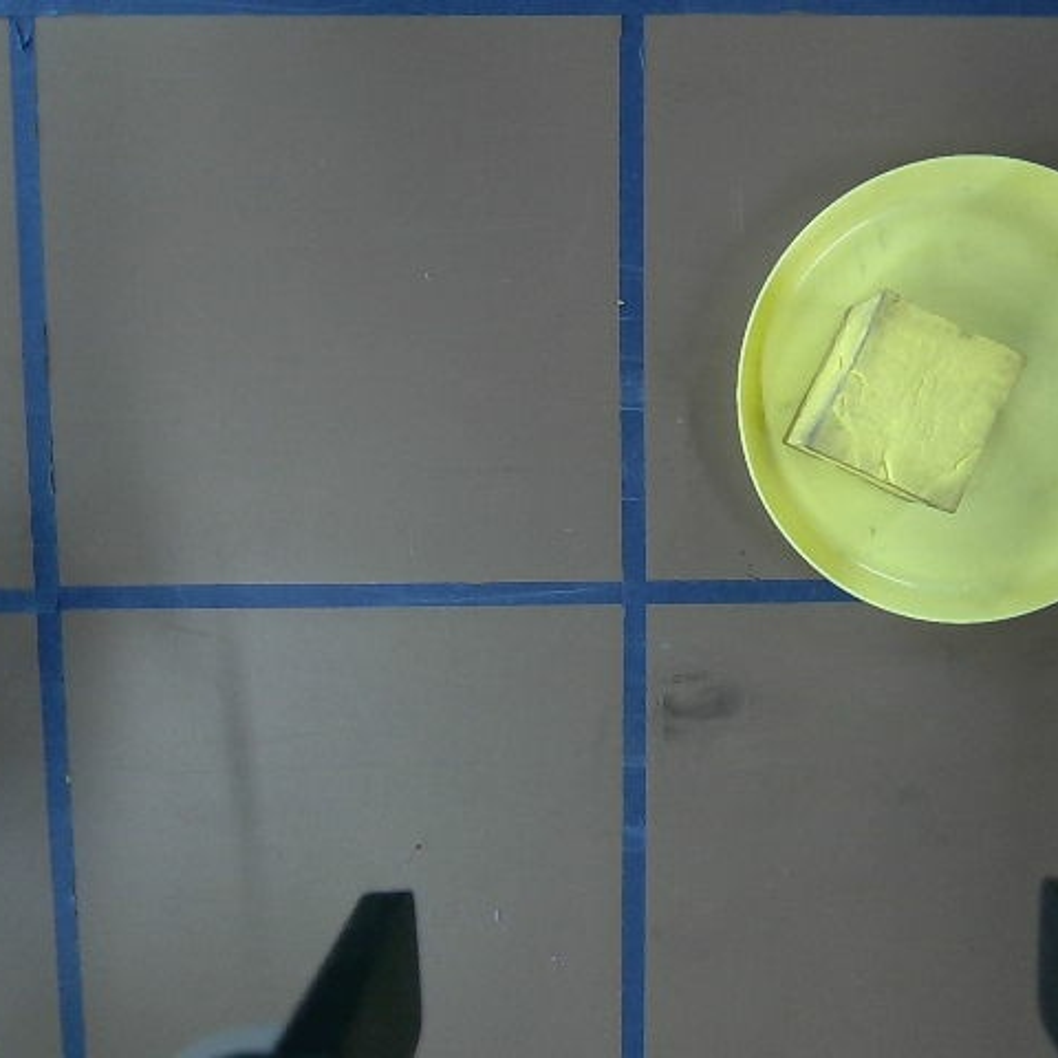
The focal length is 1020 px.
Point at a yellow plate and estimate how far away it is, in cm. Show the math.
Position in the image: (999, 243)
Opposite edges: (967, 157), (967, 620)
Apparent size = 620 - 157 = 463 px
Actual size ≈ 18.4 cm
Distance from the camera = focal length · actual size / apparent size = 1020 · 18.4 / 463 = 40.5 cm
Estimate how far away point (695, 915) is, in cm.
44.3
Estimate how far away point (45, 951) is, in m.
0.438
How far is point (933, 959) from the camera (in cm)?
44.8
